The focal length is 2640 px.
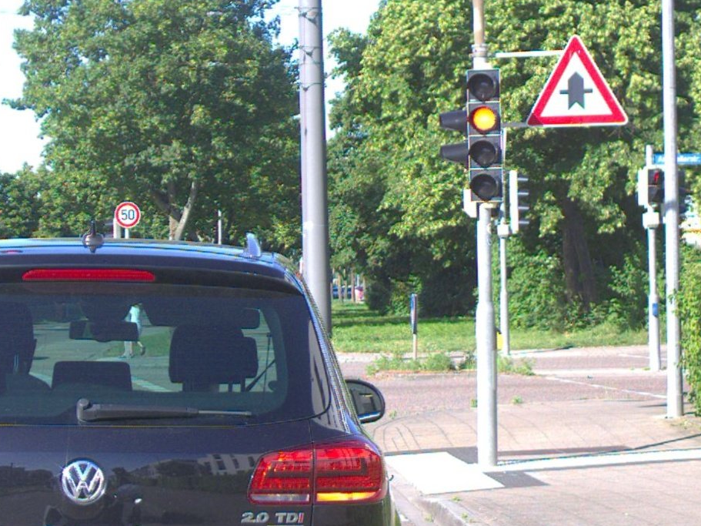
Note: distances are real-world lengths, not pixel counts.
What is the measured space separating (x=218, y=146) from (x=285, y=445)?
63.0 metres

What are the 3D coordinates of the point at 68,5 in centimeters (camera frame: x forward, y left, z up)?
(7060, 755, 684)

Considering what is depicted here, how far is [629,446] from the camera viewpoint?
78.8ft

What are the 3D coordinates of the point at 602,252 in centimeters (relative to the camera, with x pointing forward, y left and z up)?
(5474, -518, 22)

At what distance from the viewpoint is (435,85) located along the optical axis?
53.8 m

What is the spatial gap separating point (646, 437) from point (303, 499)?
704 inches

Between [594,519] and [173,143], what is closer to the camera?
[594,519]

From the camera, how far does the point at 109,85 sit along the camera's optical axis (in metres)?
72.1

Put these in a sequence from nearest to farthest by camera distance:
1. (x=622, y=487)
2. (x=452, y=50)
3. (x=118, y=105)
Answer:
1. (x=622, y=487)
2. (x=452, y=50)
3. (x=118, y=105)

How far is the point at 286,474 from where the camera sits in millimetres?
6839

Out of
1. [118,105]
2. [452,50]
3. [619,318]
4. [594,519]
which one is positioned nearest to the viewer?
[594,519]

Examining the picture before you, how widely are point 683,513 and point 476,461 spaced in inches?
249

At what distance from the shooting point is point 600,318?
178ft

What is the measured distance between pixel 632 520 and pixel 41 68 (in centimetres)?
5681

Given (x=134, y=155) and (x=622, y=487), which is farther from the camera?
(x=134, y=155)

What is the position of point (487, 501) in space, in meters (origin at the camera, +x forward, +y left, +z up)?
(17.96, -0.93, -1.61)

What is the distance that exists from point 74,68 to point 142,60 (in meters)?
3.77

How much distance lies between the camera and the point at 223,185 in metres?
71.1

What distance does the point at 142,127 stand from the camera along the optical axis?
69.3 metres

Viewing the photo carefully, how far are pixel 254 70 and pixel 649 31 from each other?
805 inches

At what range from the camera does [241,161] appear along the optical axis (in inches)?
2840

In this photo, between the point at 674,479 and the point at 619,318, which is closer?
the point at 674,479

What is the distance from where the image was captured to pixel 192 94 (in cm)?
6944
